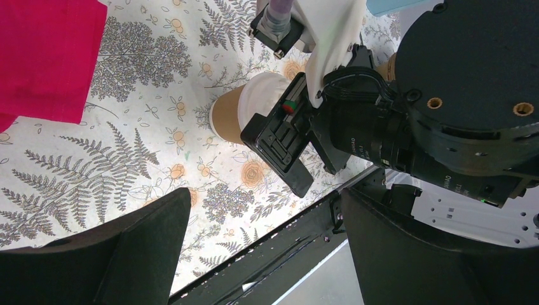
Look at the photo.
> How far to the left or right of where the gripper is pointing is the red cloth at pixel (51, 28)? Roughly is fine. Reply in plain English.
Best guess: 0.19 m left.
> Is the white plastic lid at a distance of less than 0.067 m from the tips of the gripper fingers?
no
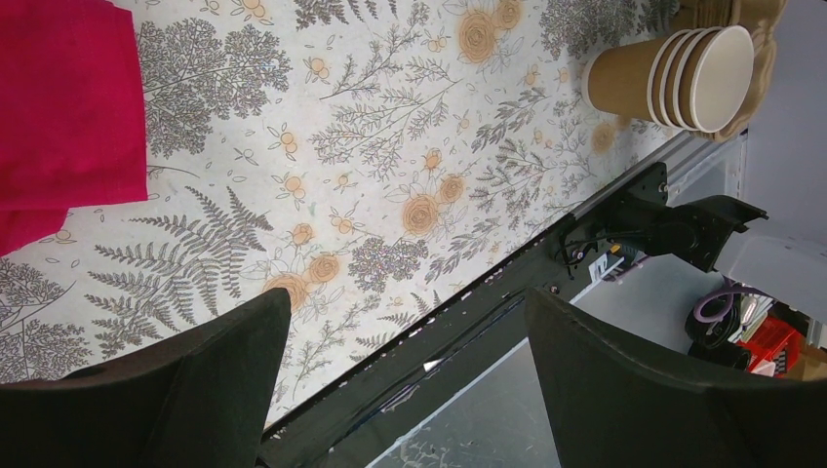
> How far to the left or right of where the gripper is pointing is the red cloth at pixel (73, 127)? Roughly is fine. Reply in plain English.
Best guess: 0.21 m left.
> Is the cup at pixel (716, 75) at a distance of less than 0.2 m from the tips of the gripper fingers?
no
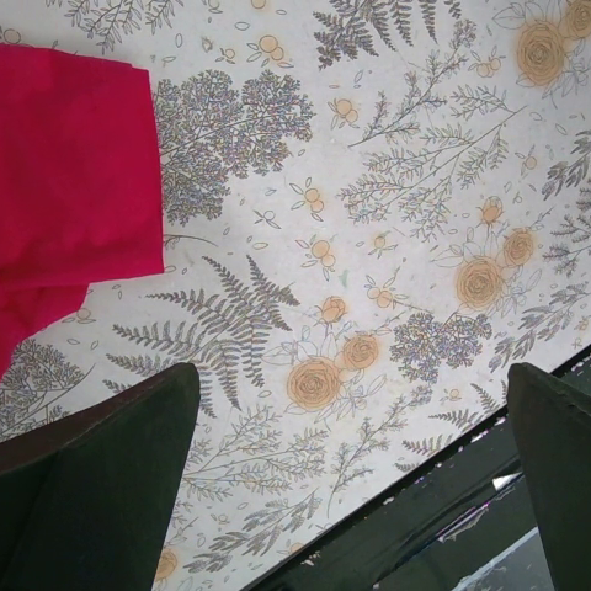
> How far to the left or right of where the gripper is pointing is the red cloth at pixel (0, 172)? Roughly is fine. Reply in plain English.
Best guess: 0.19 m left.
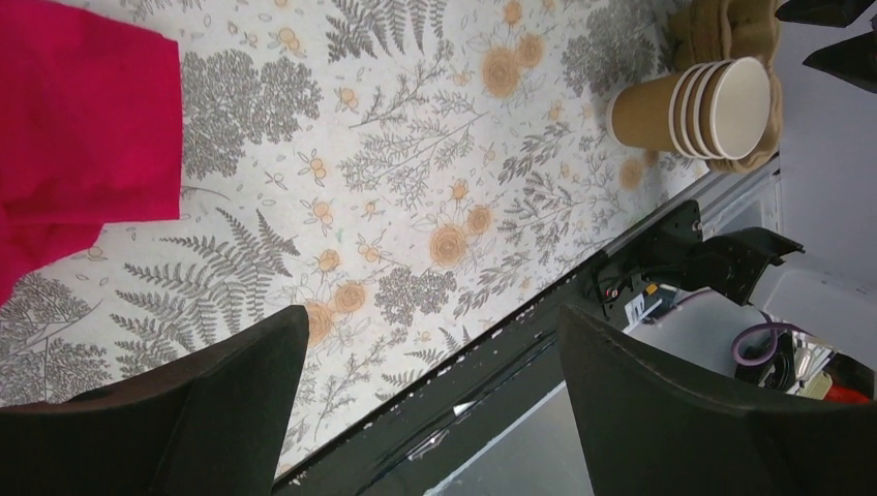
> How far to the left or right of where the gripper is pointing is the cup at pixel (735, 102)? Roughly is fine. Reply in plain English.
Best guess: 0.26 m right.
